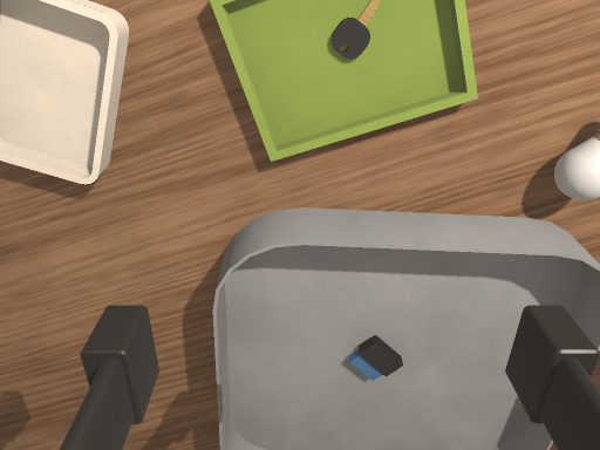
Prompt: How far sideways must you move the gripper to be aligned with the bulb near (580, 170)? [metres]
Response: 0.156 metres right

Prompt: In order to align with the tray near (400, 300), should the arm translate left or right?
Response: right

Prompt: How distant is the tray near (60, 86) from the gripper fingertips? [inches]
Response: 9.4 inches

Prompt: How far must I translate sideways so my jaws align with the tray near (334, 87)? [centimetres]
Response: 1.2 centimetres right

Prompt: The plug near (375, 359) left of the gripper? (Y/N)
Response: N

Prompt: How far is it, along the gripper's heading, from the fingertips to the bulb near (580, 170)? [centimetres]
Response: 16.1 centimetres

